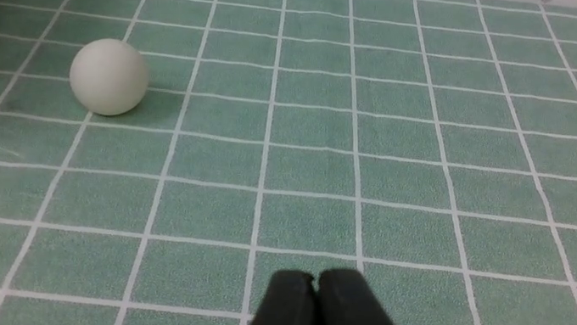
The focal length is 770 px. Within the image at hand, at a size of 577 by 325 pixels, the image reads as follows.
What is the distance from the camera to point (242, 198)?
1.226 feet

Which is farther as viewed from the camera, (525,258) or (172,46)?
(172,46)

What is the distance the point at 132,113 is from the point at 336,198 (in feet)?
0.409

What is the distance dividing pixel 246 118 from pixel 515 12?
261 millimetres

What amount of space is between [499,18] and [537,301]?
0.287 metres

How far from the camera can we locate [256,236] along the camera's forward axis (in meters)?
0.354

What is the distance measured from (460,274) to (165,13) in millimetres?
281

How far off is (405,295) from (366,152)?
103mm

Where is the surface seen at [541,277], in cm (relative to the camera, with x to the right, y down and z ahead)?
(11.5, 5.2, 35.2)

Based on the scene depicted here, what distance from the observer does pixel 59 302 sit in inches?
12.27

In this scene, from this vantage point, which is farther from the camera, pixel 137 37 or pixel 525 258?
pixel 137 37

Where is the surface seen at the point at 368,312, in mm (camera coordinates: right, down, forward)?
(10, 19, 100)

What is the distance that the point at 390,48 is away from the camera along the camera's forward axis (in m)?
0.513

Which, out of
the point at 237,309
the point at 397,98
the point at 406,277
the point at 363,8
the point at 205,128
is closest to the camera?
the point at 237,309

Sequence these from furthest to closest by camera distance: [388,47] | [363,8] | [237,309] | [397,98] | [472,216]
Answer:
[363,8] > [388,47] > [397,98] > [472,216] > [237,309]

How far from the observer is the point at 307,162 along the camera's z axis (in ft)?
1.318

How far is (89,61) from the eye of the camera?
0.392 metres

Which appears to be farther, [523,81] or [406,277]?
[523,81]

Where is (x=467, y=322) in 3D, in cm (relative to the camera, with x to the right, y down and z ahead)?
(7.5, 6.7, 32.5)

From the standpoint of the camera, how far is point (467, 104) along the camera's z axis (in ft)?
1.522

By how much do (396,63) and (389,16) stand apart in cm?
6.9

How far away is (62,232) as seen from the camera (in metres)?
0.343

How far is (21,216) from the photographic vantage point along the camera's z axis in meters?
0.348
